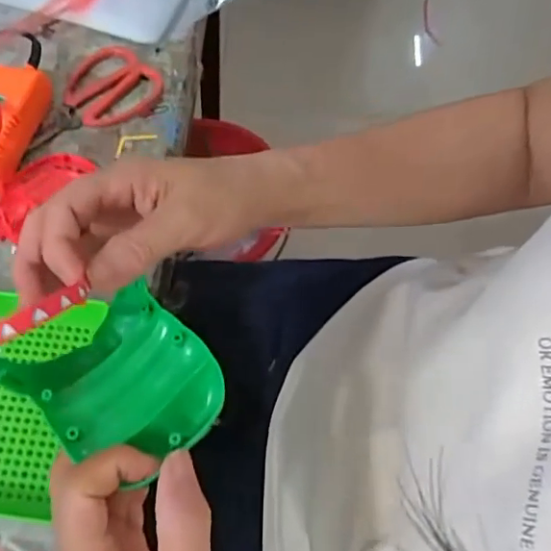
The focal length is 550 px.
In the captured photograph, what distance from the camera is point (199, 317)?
18.15 inches

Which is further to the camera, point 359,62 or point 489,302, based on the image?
point 359,62

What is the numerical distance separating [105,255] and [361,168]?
162 mm

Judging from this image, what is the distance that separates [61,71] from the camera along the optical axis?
0.507 meters

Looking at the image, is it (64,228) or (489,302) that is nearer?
(64,228)

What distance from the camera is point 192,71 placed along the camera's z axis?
534 mm

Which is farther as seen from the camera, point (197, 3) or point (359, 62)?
point (359, 62)

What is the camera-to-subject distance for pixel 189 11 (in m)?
0.608

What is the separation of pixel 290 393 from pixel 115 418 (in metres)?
0.202

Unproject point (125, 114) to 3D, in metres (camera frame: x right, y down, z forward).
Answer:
(-0.140, -0.148, 0.489)

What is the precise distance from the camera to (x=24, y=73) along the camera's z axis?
1.523ft

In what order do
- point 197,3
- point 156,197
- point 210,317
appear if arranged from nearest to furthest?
1. point 156,197
2. point 210,317
3. point 197,3

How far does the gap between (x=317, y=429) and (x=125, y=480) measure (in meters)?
0.192

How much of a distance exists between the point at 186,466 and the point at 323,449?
17.7cm

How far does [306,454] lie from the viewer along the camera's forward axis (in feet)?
1.310

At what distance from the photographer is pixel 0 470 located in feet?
1.148

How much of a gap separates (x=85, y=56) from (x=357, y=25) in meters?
1.431

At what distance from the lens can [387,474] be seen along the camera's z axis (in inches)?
13.87

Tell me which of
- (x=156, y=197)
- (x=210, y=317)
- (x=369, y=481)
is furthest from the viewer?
(x=210, y=317)

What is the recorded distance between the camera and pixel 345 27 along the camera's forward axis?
5.761ft

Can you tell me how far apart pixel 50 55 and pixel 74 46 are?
27 millimetres

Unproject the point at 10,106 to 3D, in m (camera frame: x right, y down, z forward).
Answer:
(-0.227, -0.145, 0.439)

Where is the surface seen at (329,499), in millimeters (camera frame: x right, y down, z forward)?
(33, 147, 372)
